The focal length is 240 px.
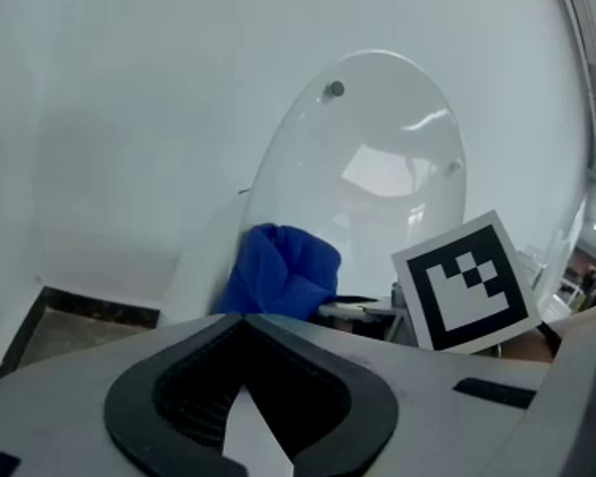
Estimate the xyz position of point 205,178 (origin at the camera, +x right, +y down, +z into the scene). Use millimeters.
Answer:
(-207, -135, 499)

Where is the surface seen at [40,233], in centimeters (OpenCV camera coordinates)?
(-63.1, 1.7, 38.6)

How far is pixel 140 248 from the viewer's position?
1.687 feet

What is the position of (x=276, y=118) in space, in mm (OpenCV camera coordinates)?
(-39, -270, 496)

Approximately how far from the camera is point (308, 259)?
0.209 metres

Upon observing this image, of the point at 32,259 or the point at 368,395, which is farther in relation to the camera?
the point at 32,259

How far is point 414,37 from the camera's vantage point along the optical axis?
0.538 metres

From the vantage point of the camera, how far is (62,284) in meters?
0.469

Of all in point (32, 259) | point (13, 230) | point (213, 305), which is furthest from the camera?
point (32, 259)

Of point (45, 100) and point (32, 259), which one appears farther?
point (32, 259)

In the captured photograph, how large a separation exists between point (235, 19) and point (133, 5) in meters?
0.215

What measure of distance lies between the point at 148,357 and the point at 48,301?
794 mm

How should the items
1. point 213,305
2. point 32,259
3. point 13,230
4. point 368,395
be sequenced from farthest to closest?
1. point 32,259
2. point 13,230
3. point 213,305
4. point 368,395

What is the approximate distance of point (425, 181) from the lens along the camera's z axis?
0.359 meters

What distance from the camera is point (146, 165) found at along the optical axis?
431mm

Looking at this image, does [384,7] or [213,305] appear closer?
[213,305]

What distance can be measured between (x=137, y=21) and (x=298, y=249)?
52.7 centimetres

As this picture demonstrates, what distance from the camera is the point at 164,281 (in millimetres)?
574

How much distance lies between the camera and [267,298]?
18.3 centimetres

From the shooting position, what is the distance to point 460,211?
379 mm

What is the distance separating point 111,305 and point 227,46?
75.0cm

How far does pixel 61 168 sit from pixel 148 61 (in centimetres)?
31.4

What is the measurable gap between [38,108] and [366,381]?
25.34 inches
